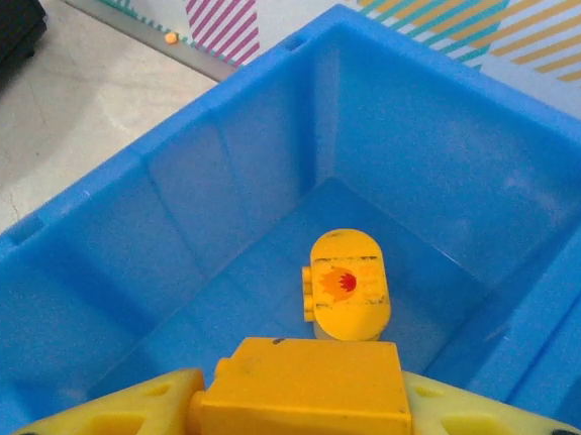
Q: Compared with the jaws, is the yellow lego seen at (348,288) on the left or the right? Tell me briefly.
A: Right, no doubt.
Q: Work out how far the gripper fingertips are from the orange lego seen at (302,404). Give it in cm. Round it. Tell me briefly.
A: Looks like 2 centimetres.
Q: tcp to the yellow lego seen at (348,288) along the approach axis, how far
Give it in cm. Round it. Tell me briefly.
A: Approximately 10 centimetres.
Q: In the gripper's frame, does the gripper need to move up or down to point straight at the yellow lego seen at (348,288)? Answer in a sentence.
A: Shift down.
